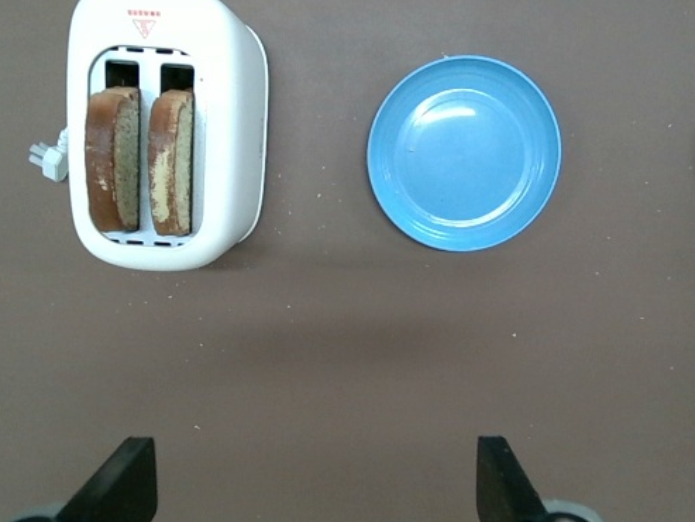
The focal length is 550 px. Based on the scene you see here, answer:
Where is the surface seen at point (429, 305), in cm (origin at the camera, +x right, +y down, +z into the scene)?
(9.1, 4.9, 61.3)

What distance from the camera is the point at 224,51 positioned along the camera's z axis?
40.6 cm

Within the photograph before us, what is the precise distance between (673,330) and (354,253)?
14.87 inches

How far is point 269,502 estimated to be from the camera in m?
0.663

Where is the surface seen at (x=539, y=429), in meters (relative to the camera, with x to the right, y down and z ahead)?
(0.226, 0.198, 0.646)

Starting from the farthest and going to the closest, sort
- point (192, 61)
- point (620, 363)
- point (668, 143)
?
point (620, 363), point (668, 143), point (192, 61)

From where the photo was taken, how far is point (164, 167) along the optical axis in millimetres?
371

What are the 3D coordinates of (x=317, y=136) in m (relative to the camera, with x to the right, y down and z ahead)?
(-0.031, -0.132, 0.572)

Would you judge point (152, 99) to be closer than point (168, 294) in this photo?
Yes

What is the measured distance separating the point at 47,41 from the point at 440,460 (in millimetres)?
629

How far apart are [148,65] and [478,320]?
16.67 inches

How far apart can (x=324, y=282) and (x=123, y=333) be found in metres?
0.234

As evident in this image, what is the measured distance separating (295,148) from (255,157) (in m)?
0.077

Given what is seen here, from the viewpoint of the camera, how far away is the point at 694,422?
0.647 meters

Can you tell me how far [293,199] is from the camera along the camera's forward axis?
587 mm

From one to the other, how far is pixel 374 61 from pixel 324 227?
0.596 ft

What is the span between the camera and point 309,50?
0.554 metres

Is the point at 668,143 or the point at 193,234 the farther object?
the point at 668,143

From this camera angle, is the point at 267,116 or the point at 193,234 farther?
the point at 267,116

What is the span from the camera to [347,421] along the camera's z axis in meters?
0.641

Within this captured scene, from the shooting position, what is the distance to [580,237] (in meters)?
0.599

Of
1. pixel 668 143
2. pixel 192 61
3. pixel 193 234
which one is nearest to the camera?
pixel 192 61

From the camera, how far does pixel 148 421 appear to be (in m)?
0.638
